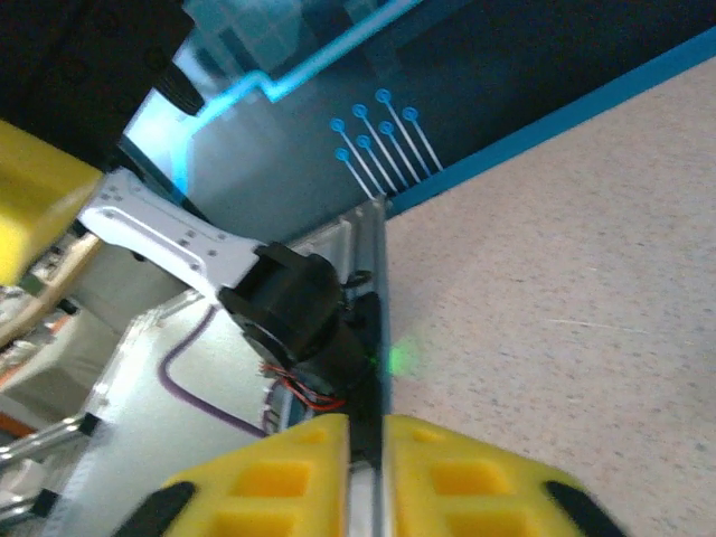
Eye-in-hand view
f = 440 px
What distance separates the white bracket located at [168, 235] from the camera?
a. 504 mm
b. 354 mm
b. 354 mm
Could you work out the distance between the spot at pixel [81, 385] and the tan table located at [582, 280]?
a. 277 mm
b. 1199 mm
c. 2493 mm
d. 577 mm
c. 2493 mm
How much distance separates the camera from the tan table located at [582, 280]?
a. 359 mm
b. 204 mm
a. 359 mm
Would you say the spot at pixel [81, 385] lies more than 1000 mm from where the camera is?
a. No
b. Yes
b. Yes
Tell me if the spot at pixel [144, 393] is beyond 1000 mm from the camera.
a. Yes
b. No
b. No
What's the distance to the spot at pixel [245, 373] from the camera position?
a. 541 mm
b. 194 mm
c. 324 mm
a. 541 mm
